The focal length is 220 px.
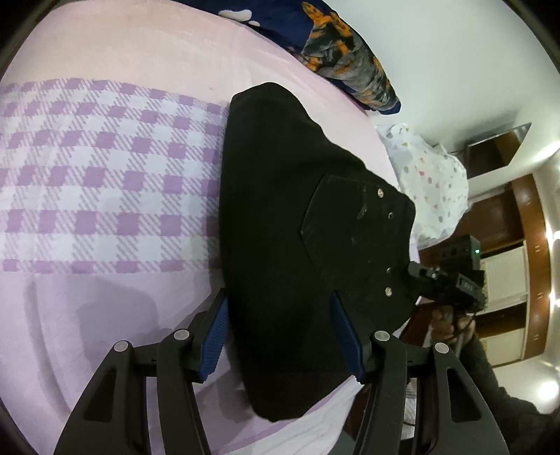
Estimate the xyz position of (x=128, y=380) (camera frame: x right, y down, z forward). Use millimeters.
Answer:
(-51, 49, 46)

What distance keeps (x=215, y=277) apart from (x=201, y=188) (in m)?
0.058

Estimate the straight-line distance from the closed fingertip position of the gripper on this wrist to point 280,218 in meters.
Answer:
0.047

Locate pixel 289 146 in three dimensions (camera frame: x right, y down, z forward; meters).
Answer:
(0.007, -0.065, 0.145)

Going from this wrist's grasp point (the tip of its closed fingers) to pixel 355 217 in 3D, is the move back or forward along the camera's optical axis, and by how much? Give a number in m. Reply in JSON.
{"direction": "forward", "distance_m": 0.054}

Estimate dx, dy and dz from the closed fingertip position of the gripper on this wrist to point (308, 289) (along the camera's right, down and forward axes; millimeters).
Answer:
(19, -1, 4)

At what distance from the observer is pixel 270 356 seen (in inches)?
4.36

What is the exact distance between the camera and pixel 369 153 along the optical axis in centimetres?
40.5

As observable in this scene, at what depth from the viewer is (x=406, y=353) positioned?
6.1 centimetres

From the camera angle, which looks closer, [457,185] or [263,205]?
[263,205]

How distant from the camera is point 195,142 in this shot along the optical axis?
13.5 cm

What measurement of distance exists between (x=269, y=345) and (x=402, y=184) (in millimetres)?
794

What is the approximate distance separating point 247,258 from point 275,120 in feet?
0.329

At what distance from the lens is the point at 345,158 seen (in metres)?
0.186

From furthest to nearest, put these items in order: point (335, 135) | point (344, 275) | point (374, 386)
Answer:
point (335, 135) > point (344, 275) > point (374, 386)

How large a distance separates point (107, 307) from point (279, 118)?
16.2cm

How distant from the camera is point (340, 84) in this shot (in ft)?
1.275

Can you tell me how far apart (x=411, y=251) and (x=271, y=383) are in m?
0.457

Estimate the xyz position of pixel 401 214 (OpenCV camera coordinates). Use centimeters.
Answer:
(15.2, -2.8, 23.8)

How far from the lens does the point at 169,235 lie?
0.112 metres

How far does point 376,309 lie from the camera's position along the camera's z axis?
18.6 cm

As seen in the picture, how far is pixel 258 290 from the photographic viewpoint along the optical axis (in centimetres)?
11.6

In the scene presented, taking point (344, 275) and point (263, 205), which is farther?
point (344, 275)

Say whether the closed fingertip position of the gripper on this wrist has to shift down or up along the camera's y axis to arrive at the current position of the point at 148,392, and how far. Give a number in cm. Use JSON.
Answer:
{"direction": "down", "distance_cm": 5.1}

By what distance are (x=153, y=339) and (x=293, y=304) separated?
83mm

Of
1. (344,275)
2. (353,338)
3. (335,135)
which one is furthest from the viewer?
(335,135)

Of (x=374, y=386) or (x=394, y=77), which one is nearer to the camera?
(x=374, y=386)
